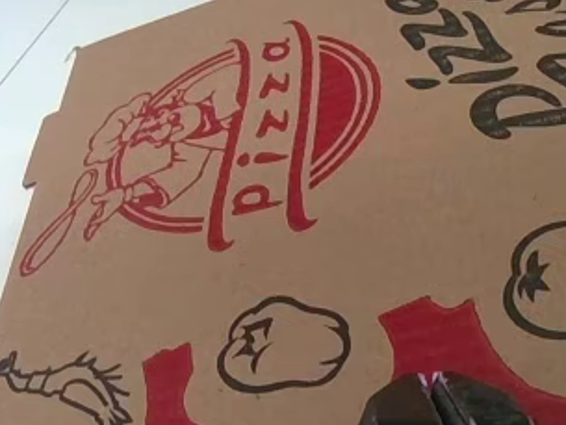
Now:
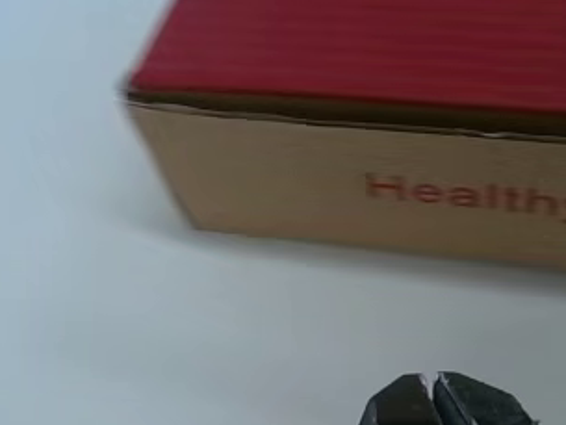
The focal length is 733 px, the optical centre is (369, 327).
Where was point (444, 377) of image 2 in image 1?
on the gripper
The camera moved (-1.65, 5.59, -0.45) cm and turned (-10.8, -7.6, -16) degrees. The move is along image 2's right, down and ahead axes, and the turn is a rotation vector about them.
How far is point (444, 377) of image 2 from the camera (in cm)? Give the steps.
Match in image 1: it moves with the camera, so can't triangulate
Depth by eye ≈ 8.5 cm
